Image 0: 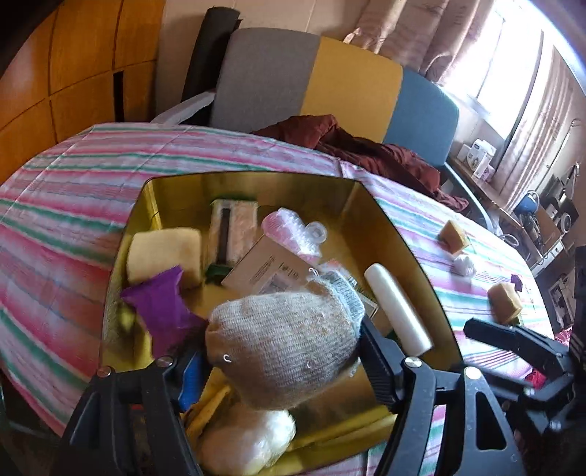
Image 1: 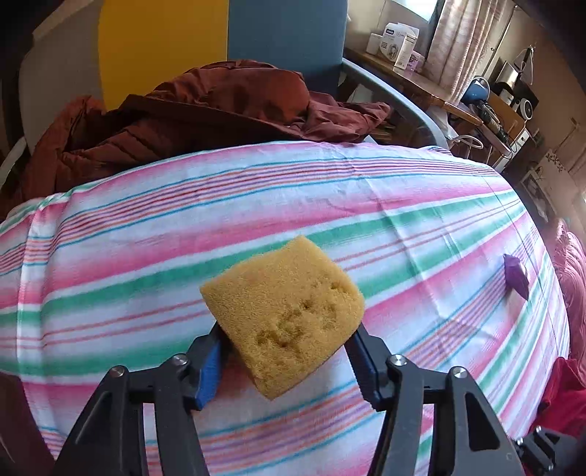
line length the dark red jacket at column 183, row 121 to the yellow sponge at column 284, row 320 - 25.9 cm
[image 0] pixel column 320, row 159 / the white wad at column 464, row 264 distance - 33.9 cm
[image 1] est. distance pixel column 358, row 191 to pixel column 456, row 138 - 90.3 cm
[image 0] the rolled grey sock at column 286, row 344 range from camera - 8.6 cm
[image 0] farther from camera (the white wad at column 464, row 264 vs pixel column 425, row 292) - the white wad at column 464, row 264
